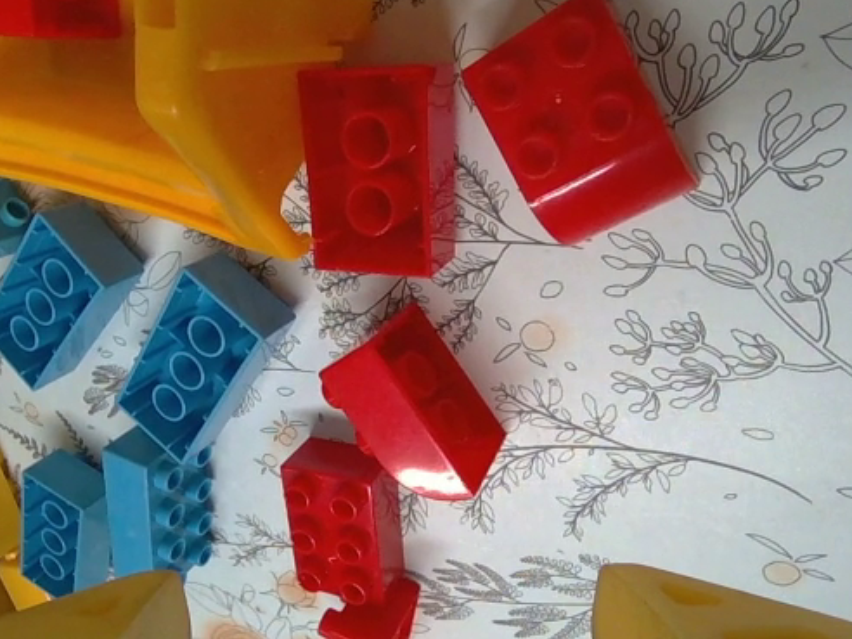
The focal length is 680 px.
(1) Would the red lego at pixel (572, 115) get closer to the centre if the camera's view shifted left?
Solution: No
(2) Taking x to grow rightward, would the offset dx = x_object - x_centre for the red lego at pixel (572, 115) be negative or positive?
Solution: Positive
